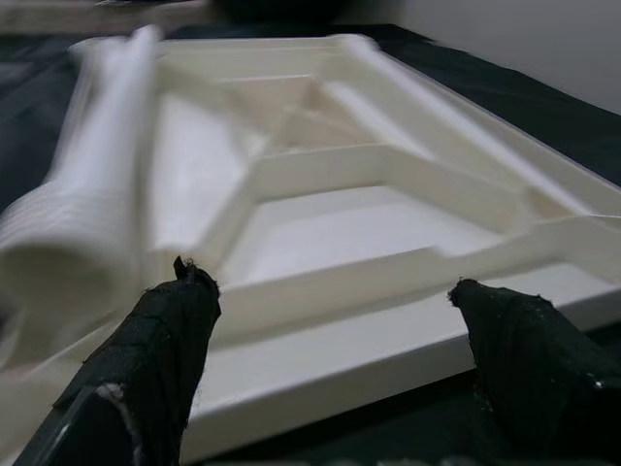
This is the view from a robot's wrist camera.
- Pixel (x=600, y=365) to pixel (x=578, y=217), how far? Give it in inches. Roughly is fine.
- 7 in
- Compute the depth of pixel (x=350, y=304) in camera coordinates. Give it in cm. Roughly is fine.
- 19 cm
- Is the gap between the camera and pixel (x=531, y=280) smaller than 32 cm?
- yes
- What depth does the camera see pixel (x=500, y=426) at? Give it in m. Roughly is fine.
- 0.08 m
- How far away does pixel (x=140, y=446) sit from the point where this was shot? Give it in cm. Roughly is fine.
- 6 cm
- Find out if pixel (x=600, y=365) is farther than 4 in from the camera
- no
